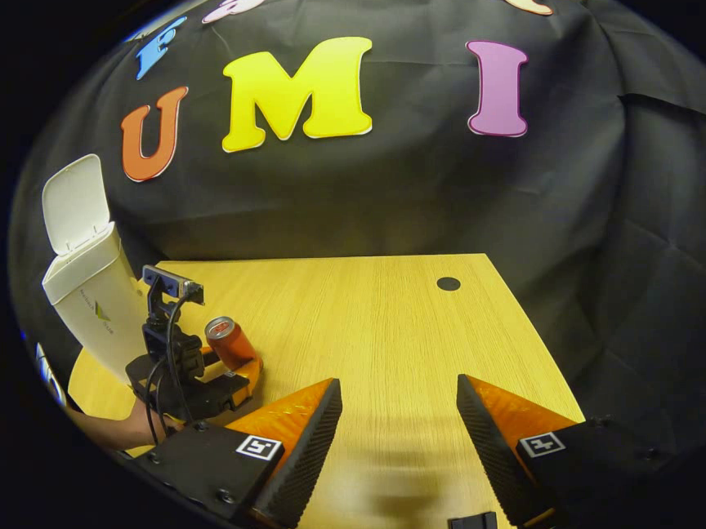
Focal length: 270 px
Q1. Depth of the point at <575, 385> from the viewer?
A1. Roughly 58 centimetres.

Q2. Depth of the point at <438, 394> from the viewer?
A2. Roughly 32 centimetres.

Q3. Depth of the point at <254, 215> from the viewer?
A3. Roughly 63 centimetres.

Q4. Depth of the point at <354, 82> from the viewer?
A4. Roughly 44 centimetres.

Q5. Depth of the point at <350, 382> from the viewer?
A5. Roughly 36 centimetres.

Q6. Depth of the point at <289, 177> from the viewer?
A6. Roughly 57 centimetres.

